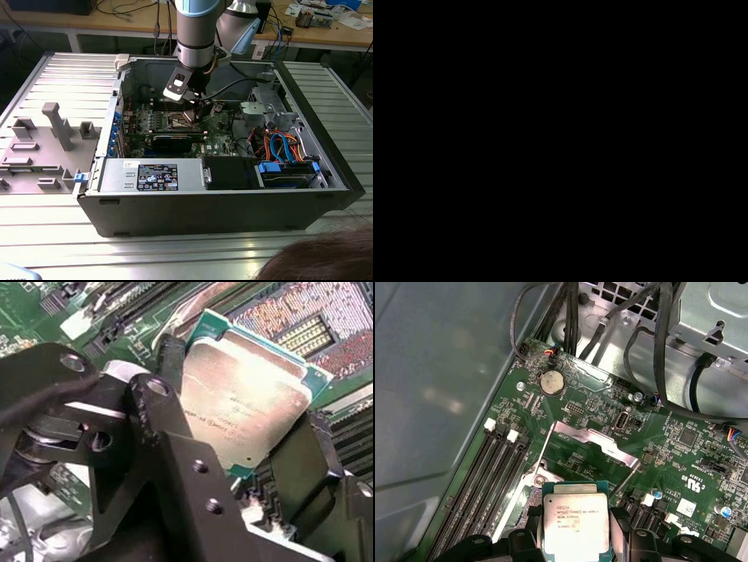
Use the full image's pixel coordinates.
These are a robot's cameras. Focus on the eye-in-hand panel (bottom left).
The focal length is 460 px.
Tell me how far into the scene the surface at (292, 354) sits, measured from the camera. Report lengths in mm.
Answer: 137 millimetres
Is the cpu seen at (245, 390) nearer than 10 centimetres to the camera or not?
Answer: No
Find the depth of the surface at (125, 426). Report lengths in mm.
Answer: 113 millimetres
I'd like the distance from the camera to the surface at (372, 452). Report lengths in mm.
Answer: 206 millimetres
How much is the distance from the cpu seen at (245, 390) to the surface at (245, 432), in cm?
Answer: 1.6 centimetres
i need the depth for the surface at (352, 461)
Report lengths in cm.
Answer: 21.0 centimetres
